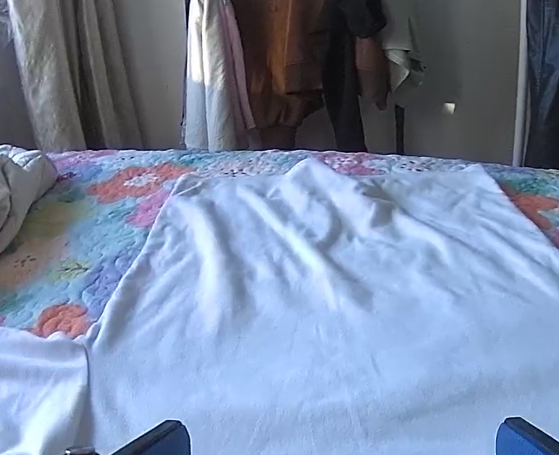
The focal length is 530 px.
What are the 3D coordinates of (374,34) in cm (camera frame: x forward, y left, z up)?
(108.1, -19.1, 41.4)

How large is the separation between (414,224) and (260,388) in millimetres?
320

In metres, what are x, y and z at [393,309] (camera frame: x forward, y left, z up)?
(0.470, -0.102, -0.073)

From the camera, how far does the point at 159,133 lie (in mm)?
1777

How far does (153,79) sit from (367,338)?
1.48 meters

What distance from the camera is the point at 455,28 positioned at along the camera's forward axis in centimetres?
132.9

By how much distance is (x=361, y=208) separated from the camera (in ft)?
2.22

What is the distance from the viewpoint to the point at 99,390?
0.41 m

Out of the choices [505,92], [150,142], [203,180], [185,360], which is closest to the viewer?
[185,360]

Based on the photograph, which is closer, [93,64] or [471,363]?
[471,363]

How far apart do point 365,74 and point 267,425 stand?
0.93m

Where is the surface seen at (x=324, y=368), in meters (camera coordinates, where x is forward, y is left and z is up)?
(0.407, -0.034, -0.109)

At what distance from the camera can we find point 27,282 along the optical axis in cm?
61.0

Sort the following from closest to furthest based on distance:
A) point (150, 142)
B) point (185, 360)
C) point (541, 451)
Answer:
1. point (541, 451)
2. point (185, 360)
3. point (150, 142)

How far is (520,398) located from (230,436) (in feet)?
0.69

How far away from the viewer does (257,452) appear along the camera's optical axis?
338 millimetres

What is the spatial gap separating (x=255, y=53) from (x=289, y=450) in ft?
3.45

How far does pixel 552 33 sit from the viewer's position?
965 millimetres

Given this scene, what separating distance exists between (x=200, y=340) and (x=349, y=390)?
0.481 feet

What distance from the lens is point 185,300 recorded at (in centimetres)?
52.1

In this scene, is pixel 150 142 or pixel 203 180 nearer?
pixel 203 180

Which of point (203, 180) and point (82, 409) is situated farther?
point (203, 180)

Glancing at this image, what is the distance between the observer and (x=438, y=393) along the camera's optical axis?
0.36 metres
